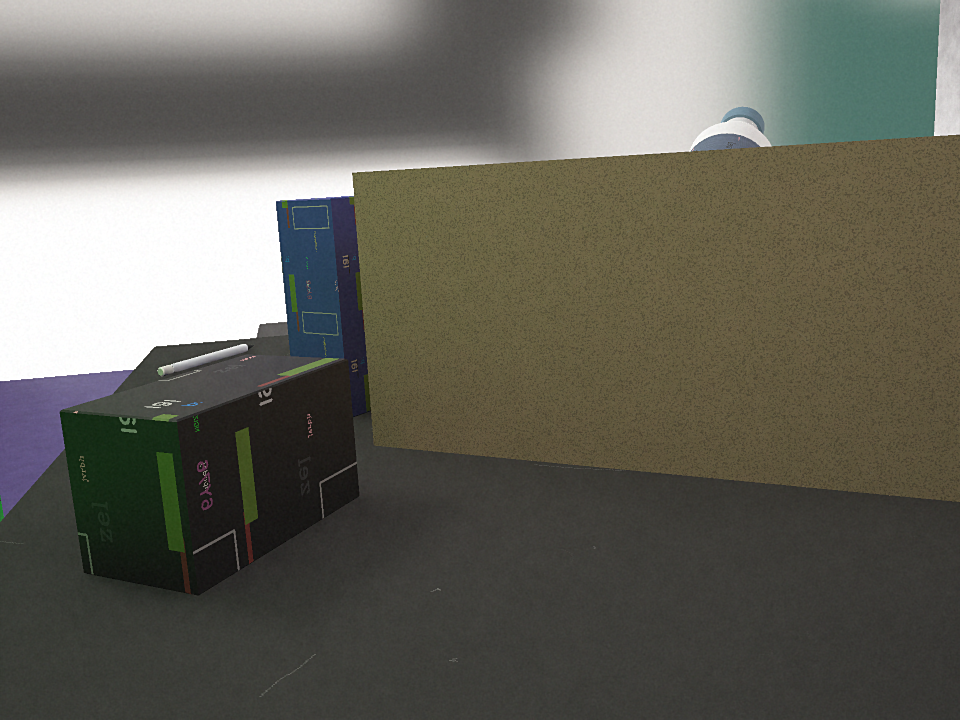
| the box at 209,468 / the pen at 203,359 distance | 0.519 m |
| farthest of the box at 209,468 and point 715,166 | point 715,166 |
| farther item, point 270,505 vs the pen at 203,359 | the pen at 203,359 |
